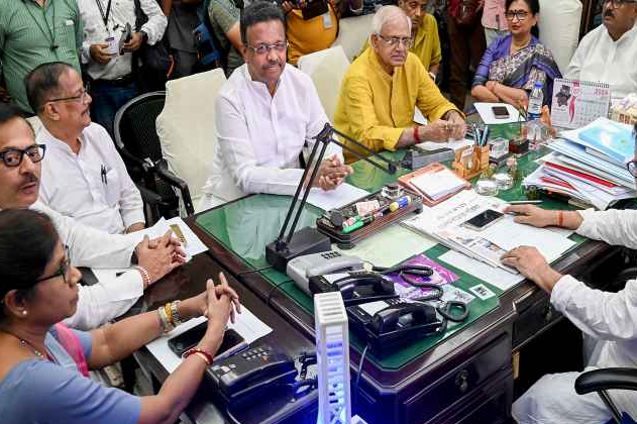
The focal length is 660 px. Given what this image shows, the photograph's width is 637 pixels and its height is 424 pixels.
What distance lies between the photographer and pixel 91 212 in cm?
252

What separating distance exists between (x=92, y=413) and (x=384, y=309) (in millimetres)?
717

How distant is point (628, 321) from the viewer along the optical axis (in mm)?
1819

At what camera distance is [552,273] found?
1909mm

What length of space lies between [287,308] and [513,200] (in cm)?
100

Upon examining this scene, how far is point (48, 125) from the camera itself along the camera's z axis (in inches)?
94.7

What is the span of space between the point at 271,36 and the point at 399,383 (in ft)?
5.03

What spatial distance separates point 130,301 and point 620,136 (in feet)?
6.04

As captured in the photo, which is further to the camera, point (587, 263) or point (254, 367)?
point (587, 263)

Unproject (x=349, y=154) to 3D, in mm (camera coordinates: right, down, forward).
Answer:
(160, -292, 3366)

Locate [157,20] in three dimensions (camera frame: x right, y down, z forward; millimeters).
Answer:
(-957, -1141, 3923)

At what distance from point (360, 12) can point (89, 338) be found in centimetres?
351

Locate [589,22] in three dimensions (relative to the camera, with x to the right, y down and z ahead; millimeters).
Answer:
(2173, -1520, 5254)

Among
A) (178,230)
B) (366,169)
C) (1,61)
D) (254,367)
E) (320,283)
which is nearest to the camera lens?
(254,367)

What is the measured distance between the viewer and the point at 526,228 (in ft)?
7.21

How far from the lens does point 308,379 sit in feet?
5.32

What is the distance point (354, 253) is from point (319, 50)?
7.55 feet

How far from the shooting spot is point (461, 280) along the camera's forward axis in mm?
1931

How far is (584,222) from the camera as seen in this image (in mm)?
2179

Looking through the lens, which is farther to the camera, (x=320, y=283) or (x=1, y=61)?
(x=1, y=61)

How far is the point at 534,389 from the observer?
205 cm

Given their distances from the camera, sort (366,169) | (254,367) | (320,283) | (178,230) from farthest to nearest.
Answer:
(366,169) → (178,230) → (320,283) → (254,367)

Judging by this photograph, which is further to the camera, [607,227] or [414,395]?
[607,227]
